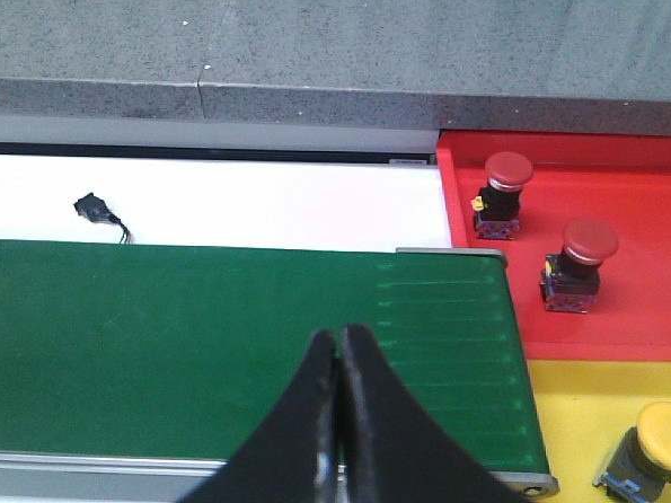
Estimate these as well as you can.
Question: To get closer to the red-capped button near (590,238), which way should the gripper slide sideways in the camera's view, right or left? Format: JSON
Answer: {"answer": "right"}

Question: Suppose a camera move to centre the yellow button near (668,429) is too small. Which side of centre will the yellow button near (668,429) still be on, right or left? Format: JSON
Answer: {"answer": "right"}

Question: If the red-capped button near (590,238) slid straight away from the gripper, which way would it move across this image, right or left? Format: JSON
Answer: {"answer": "right"}

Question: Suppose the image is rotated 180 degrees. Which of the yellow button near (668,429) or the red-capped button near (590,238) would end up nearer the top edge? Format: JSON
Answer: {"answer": "the yellow button"}

